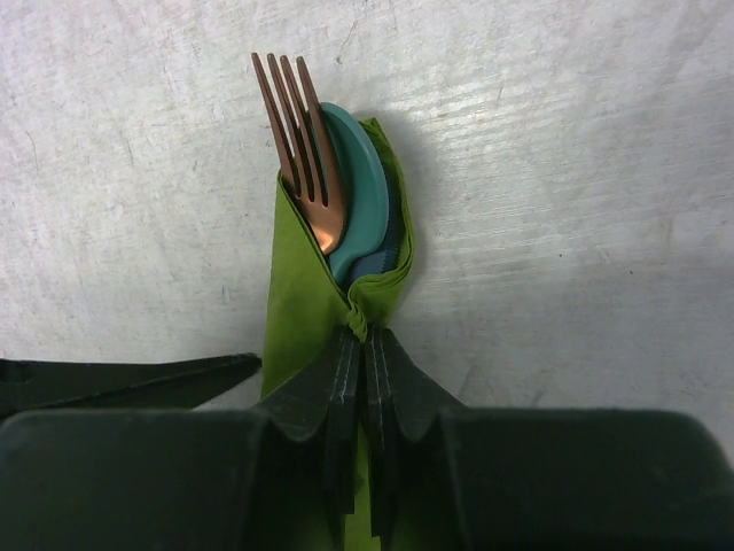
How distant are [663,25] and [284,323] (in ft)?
0.426

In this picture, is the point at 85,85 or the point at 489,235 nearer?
the point at 489,235

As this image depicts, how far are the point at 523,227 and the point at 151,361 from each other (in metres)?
0.179

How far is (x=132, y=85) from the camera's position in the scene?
0.573 ft

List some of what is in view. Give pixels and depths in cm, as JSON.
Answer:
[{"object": "teal spoon", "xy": [361, 185], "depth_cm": 13.3}, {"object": "copper fork", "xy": [307, 150], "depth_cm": 13.5}, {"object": "napkin", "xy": [301, 301], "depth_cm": 15.0}]

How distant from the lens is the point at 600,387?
0.126 metres

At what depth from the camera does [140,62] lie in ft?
0.557

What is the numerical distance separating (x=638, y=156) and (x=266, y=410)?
0.103 meters

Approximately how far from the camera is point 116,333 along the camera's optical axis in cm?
22.1

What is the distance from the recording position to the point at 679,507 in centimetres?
2.9

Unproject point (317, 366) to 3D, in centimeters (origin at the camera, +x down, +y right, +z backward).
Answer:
(2.1, -1.1, -10.3)

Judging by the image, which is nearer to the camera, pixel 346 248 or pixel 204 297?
pixel 346 248

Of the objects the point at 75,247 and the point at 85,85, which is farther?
the point at 75,247

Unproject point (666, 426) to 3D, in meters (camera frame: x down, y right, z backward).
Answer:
(0.011, 0.022, -0.032)

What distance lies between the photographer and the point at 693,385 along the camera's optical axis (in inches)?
4.54

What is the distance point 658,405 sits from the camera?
12.0cm

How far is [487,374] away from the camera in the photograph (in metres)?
0.140

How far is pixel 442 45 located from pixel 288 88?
0.153 ft
